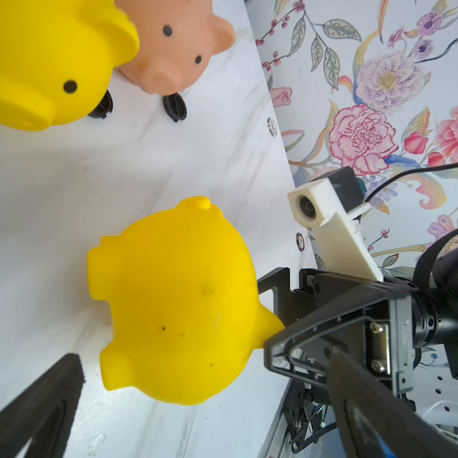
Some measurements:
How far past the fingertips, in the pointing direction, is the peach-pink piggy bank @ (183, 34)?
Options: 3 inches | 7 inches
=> 7 inches
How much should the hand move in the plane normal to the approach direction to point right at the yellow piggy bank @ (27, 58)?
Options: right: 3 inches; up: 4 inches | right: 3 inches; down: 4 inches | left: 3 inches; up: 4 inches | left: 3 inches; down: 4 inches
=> left: 3 inches; up: 4 inches
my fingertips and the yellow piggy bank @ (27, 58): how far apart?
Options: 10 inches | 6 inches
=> 6 inches
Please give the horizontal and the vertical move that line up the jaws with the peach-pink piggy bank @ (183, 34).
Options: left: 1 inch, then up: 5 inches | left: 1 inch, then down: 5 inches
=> left: 1 inch, then up: 5 inches
